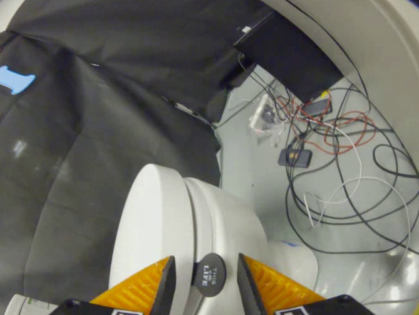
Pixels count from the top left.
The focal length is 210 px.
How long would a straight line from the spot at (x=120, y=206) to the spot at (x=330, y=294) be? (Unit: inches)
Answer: 30 inches
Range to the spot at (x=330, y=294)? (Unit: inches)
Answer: 12 inches
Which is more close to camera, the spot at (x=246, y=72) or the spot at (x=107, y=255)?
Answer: the spot at (x=107, y=255)
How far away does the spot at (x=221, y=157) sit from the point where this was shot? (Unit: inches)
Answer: 45 inches
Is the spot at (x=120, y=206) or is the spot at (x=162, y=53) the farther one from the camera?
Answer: the spot at (x=162, y=53)
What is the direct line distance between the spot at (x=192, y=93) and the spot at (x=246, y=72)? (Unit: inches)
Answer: 15 inches
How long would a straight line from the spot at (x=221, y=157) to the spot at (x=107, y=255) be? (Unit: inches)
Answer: 32 inches
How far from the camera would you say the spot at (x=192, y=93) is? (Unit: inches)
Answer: 45 inches
